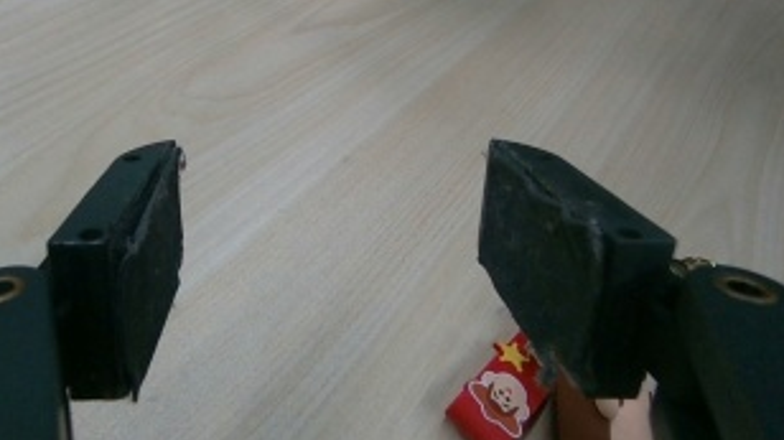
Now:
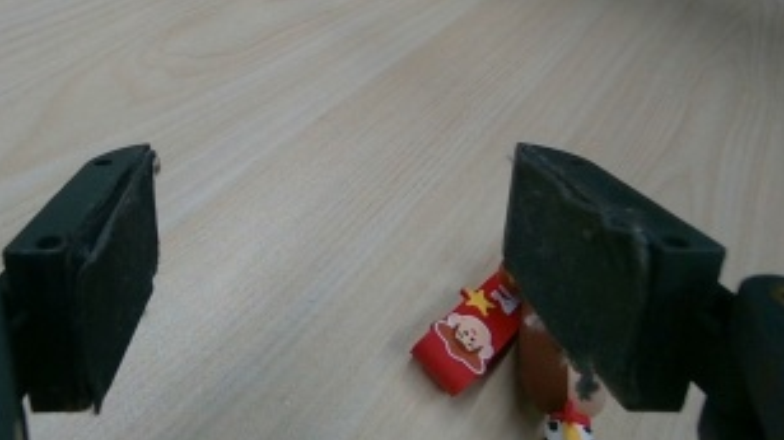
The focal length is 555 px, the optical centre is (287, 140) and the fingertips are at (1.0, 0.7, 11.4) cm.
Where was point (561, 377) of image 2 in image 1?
[602, 439]
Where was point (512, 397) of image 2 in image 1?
out of view
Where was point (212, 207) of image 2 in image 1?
[240, 260]
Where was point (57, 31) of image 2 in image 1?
[79, 79]
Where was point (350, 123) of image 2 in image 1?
[374, 163]
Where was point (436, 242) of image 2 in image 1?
[466, 290]
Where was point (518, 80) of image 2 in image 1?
[543, 107]
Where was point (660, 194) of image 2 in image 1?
[695, 226]
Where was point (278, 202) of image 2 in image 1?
[306, 251]
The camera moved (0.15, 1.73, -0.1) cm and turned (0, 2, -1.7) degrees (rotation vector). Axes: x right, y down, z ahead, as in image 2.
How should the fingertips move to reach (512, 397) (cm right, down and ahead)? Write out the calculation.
In image 1: out of view, so can't triangulate
Depth ≈ 15.6 cm
Right of the camera = (x − centre x) × depth ÷ focal length = (512 − 287) × 15.6 ÷ 555 = 6.3 cm
Down from the camera = (y − centre y) × depth ÷ focal length = (397 − 140) × 15.6 ÷ 555 = 7.2 cm
Offset = (right, down, depth) − fingertips = (6.3, 7.2, 15.6) − (1.0, 0.7, 11.4) = (5.3, 6.5, 4.2) cm
Between the fingers? no
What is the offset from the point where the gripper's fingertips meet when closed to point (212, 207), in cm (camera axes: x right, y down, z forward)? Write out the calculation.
In image 1: (240, 260)
Lens distortion: small
With the camera's turn undone = (240, 260) rotated by (0, -2, 1.7) degrees = (217, 259)
Parallax in y = 259 − 207 = 52 px
Pixels from centre = 259 − 140 = 119 px
Depth = (focal length × move down − pixels from centre × move ahead) ÷ parallax = (555 × 1.73 − 119 × (-0.1)) ÷ 52 = (960.15 − (-11.9)) ÷ 52 = 972.05 ÷ 52 = 18.7 cm
Right of the camera = (x − centre x) × depth ÷ focal length = (212 − 287) × 18.7 ÷ 555 = -2.5 cm
Down from the camera = (y − centre y) × depth ÷ focal length = (207 − 140) × 18.7 ÷ 555 = 2.3 cm
Offset = (right, down, depth) − fingertips = (-2.5, 2.3, 18.7) − (1.0, 0.7, 11.4) = (-3.5, 1.6, 7.3) cm
Between the fingers? no
